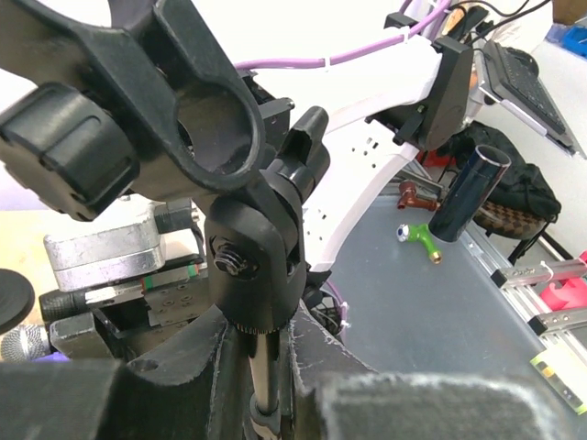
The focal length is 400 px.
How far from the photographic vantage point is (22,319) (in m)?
0.52

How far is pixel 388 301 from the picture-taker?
699mm

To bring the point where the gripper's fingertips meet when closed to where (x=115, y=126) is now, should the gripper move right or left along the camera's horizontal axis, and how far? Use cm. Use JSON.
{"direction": "left", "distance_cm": 1.9}

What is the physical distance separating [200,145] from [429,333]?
0.67 meters

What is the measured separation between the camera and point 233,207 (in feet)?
0.26

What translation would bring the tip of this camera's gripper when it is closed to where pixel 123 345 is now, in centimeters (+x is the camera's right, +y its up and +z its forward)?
(-8.6, -4.6, 7.3)

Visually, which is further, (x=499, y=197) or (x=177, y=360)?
(x=499, y=197)

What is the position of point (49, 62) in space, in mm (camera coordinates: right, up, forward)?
(-39, 25, 62)

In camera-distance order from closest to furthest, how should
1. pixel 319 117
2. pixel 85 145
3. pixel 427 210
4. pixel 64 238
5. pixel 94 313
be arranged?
pixel 85 145
pixel 319 117
pixel 64 238
pixel 94 313
pixel 427 210

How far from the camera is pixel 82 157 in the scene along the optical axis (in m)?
0.06

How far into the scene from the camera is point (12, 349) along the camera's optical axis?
0.45 metres

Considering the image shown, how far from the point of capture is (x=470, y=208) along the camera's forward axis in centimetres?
81.6

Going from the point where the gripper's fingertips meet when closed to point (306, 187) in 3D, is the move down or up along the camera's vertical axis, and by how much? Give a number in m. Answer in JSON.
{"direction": "up", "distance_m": 0.034}

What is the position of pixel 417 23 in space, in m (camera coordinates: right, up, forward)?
(0.125, 0.198, 0.397)

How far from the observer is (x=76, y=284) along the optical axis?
160 mm

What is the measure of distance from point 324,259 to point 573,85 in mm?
2534

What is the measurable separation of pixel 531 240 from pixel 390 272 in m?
0.87

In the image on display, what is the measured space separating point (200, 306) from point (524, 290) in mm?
789

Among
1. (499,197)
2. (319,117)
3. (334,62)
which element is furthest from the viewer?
(499,197)

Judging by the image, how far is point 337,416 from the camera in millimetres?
31

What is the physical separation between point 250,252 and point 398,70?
1.053 ft

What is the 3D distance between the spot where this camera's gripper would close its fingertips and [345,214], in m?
0.33

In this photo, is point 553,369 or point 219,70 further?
point 553,369

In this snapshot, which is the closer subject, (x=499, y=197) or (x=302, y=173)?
(x=302, y=173)

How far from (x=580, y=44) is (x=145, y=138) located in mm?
2993

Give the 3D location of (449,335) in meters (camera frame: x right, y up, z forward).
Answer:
(0.266, -0.198, 0.672)

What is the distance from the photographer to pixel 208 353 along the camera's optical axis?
79 mm
